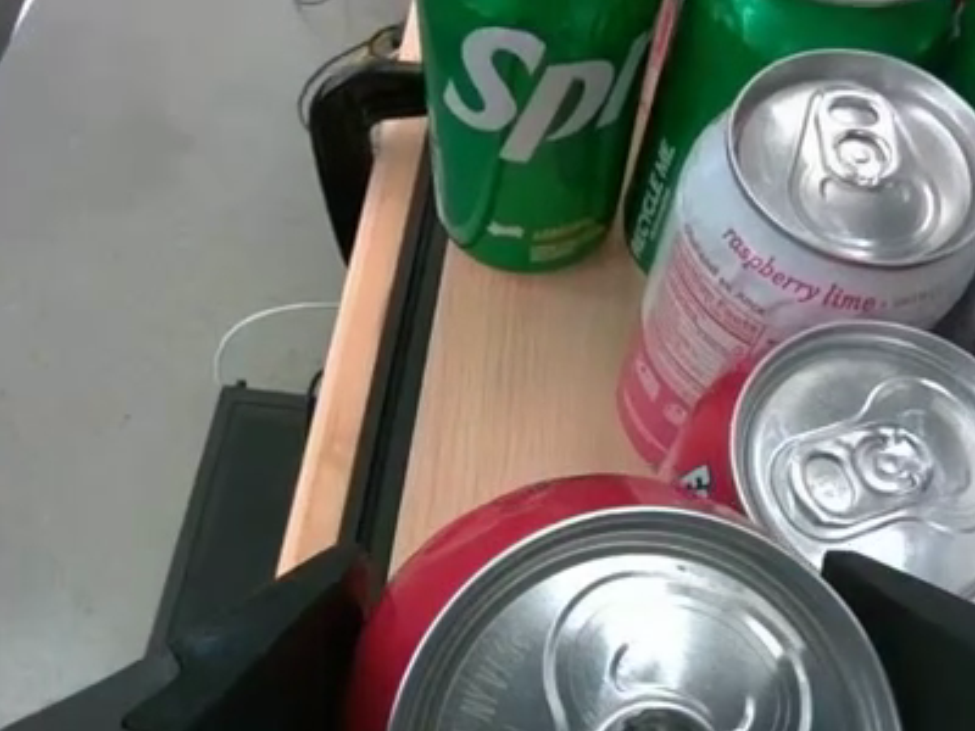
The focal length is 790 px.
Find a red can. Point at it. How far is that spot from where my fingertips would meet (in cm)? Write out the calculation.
Where the fingertips would meet: pixel (596, 580), depth ≈ 11.0 cm
Red can: pixel (617, 705), depth ≈ 7.7 cm
Forward = object depth − fingertip depth = 7.7 − 11.0 = -3.3 cm
Right of the fingertips ≈ -0.1 cm
Down from the fingertips ≈ 0.7 cm
Straight-line distance = √(forward² + right² + down²) = √((-3.3)² + (-0.1)² + 0.7²) = 3.4 cm
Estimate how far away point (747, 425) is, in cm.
13.0
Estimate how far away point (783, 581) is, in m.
0.082
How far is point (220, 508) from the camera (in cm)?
60.9
